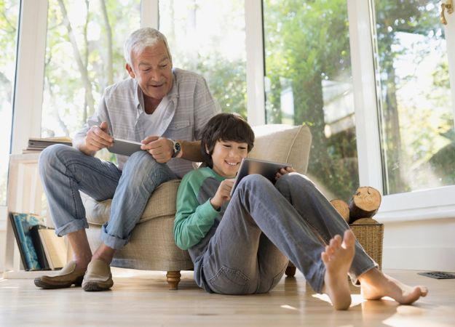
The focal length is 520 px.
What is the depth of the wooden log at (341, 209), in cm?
244.5
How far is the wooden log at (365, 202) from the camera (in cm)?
242.4
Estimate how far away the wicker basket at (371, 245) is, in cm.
232.4
